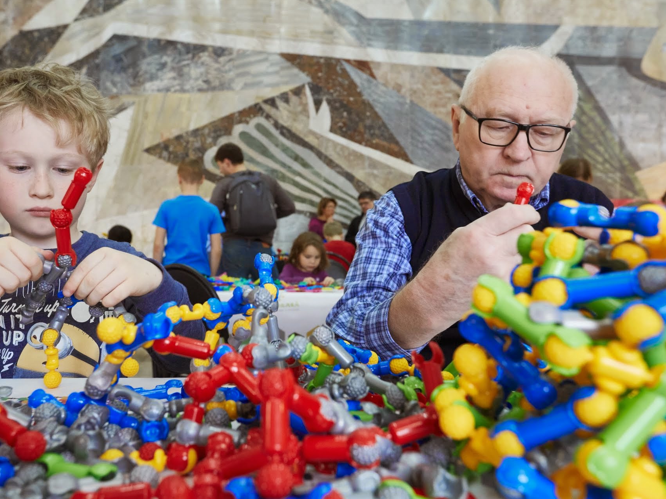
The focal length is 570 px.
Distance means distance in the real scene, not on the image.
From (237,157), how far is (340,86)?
2.97m

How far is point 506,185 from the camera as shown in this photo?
51.5 inches

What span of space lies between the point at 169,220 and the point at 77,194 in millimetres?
3056

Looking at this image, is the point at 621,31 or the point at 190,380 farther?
the point at 621,31

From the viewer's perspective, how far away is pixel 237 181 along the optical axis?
439 centimetres

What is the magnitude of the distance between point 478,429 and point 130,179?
6857mm

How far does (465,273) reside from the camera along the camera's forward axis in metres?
0.88

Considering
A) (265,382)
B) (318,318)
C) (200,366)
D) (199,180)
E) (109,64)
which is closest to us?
(265,382)

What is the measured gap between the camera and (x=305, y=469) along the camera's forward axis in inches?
19.0

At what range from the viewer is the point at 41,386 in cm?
87

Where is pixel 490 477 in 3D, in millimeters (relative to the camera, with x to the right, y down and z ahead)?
(126, 183, 460)

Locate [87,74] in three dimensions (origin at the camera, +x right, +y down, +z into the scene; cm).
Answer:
(-293, -209, 662)

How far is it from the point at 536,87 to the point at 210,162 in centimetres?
596

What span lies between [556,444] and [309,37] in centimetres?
720

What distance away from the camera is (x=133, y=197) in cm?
674

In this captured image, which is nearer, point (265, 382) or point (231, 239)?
point (265, 382)

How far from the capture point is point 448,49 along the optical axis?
280 inches

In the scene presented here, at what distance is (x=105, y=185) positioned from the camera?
21.9 ft

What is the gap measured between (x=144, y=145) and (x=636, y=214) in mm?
6916

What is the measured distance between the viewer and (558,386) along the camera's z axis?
0.45 metres

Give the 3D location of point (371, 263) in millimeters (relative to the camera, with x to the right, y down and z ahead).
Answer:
(89, 32, 1323)

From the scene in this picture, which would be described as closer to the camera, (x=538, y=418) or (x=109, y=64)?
(x=538, y=418)

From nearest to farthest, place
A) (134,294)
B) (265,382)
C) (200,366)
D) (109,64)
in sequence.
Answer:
(265,382) < (200,366) < (134,294) < (109,64)
